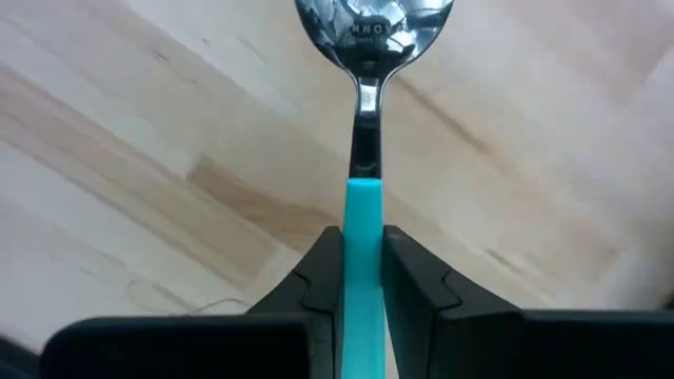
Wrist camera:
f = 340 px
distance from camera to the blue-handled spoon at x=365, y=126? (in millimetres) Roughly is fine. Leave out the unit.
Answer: 102
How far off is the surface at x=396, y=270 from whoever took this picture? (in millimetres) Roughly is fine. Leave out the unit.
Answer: 88
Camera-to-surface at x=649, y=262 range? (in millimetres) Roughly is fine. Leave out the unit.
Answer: 167
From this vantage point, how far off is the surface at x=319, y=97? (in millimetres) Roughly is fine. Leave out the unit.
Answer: 142
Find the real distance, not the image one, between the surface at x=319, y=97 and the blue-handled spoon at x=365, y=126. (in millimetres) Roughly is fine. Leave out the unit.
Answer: 47
